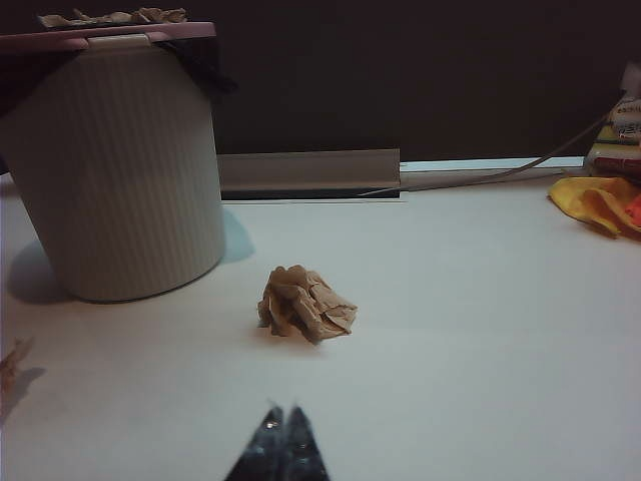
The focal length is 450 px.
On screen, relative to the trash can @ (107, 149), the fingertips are lower.
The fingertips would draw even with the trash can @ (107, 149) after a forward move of 32.2cm.
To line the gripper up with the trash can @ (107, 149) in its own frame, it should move 19.2cm to the left and 6.3cm down.
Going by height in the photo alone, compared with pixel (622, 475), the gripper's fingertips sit higher.
